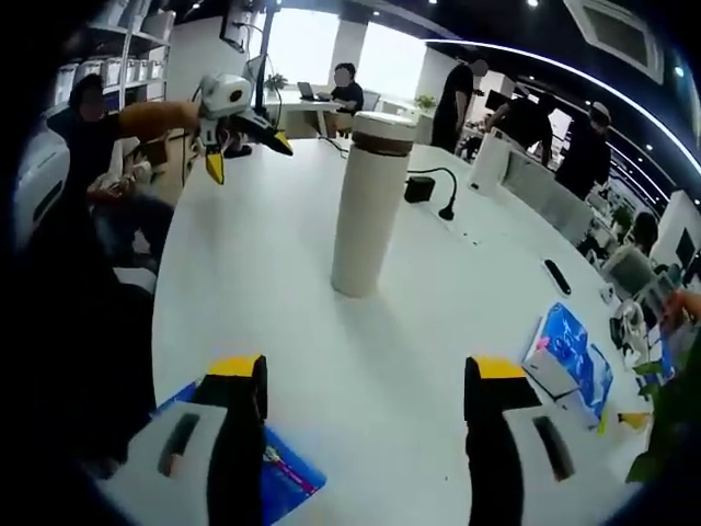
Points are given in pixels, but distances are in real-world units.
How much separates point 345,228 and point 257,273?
154 mm

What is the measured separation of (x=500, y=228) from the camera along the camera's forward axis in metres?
0.56

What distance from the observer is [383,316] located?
29.6cm

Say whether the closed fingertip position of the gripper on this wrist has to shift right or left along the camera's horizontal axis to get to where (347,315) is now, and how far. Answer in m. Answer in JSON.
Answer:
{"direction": "left", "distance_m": 0.032}

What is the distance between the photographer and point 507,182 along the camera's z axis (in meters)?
1.26

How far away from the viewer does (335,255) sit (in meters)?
0.29

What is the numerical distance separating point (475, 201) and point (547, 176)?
65.6 centimetres

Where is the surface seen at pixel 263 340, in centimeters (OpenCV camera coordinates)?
(-11.7, 10.1, 23.7)

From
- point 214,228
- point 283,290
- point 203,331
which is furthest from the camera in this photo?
point 214,228

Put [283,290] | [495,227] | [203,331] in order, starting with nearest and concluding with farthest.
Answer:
1. [203,331]
2. [283,290]
3. [495,227]

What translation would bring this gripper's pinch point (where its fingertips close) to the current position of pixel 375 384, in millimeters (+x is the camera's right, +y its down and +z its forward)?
(1, 90, 100)

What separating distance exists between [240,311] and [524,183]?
4.756 ft

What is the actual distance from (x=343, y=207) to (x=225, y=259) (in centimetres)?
21.3

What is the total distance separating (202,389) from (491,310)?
389mm

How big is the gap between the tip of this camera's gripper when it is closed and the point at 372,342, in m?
0.15

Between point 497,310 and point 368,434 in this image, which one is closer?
point 368,434

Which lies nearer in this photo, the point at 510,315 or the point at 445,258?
the point at 510,315

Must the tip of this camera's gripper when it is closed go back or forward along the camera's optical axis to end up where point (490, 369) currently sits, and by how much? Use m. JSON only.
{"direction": "back", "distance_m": 0.044}

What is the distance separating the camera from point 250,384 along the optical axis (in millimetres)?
74

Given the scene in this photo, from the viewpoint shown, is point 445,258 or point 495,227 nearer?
point 445,258

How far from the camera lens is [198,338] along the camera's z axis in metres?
0.21

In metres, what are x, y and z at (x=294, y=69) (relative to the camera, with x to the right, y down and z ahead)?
(-1.272, -3.349, 3.066)

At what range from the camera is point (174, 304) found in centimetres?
23.1

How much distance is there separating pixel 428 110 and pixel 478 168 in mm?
3978

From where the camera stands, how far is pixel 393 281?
346 mm

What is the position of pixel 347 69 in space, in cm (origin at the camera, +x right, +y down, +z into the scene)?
(-18.7, -211.7, 203.1)

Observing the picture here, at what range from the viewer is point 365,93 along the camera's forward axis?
98.71 inches
